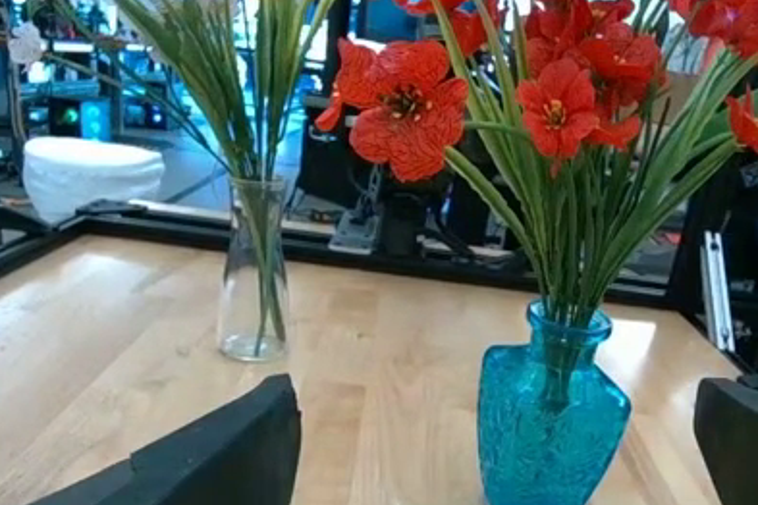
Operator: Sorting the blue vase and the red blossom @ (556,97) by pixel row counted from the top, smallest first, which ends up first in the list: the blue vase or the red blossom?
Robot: the red blossom
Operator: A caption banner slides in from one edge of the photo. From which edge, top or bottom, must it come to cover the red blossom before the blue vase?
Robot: top
